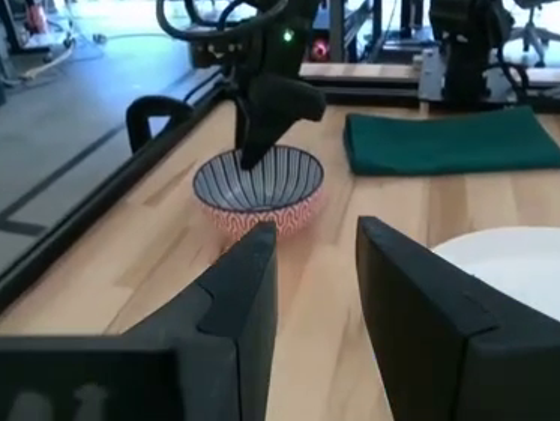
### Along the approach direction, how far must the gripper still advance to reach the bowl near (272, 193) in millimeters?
349

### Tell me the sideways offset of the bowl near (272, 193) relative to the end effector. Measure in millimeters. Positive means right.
-8

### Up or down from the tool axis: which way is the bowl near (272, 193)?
down

